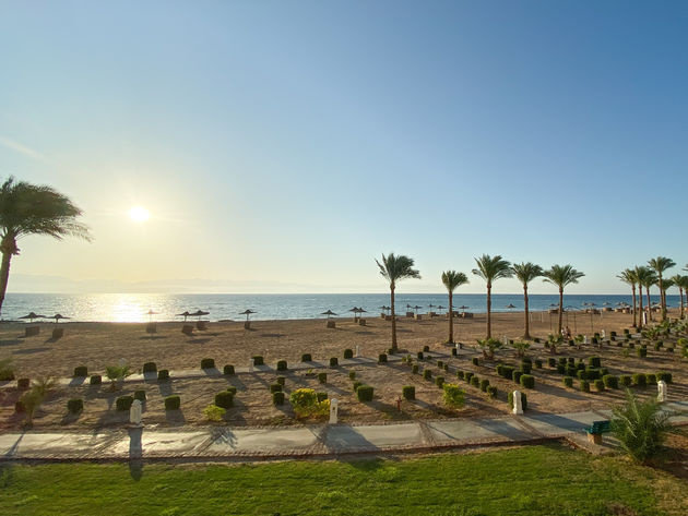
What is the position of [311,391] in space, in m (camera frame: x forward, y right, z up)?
(13.51, -1.23, -5.09)

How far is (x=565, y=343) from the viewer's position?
33875 millimetres

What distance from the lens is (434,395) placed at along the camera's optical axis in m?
17.0

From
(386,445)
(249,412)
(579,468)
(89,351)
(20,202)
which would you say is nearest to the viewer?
(579,468)

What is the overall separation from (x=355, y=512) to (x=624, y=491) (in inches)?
239

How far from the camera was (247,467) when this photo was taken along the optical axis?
9242mm

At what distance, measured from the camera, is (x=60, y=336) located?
39.8 m

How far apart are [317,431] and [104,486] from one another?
603 centimetres

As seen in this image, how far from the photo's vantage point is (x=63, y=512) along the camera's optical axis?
23.9 feet

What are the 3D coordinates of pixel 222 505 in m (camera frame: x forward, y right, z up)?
(7.48, -2.58, -5.24)

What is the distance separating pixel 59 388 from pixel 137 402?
30.5 ft

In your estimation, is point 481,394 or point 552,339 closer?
point 481,394

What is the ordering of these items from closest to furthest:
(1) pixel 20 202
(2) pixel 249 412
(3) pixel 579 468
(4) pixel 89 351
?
1. (3) pixel 579 468
2. (2) pixel 249 412
3. (1) pixel 20 202
4. (4) pixel 89 351

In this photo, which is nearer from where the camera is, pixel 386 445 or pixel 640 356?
pixel 386 445

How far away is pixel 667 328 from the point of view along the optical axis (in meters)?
35.8

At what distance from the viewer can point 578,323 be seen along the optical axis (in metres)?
58.3

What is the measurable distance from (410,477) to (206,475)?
5.03m

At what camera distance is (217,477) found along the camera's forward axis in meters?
8.69

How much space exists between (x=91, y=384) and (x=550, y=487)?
21912 mm

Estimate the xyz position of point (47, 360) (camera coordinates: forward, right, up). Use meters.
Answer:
(26.88, -22.52, -7.80)

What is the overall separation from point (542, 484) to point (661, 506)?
2.18 meters

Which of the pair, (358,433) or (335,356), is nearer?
(358,433)

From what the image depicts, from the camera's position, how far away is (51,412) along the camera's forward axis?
14.7 meters
